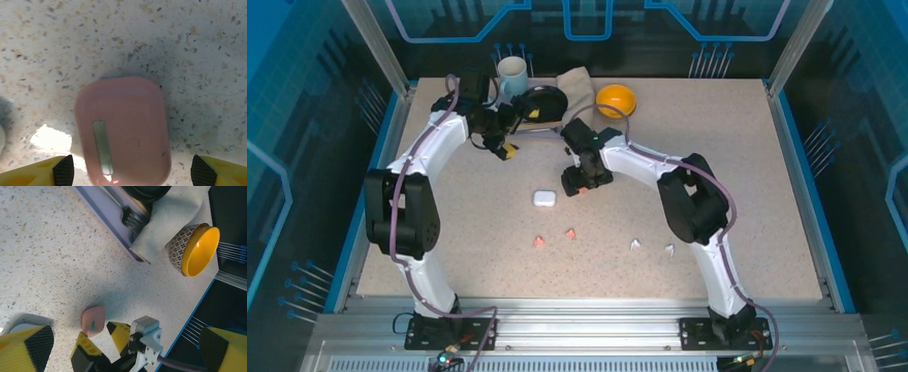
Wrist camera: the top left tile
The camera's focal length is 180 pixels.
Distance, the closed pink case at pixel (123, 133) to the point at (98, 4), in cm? 6.6 cm
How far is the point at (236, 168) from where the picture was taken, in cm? 7.0 cm
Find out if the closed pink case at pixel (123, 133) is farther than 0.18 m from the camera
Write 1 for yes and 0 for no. 0
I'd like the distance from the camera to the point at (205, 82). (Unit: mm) 93 mm
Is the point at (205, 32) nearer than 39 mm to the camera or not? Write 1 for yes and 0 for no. 0
